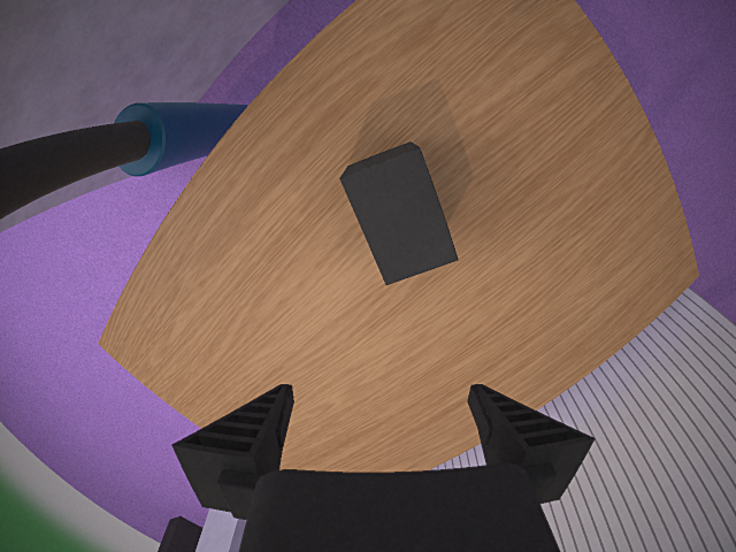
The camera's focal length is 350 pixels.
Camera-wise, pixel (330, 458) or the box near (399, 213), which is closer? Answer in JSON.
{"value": "box near (399, 213)"}
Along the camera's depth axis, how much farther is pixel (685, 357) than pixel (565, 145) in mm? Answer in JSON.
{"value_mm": 71}
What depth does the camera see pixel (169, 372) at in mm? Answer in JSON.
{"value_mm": 495}
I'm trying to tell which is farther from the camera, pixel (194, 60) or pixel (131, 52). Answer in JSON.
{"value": "pixel (194, 60)"}
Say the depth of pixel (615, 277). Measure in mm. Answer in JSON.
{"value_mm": 399}
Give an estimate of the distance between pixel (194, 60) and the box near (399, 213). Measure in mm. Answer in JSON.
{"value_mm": 726}
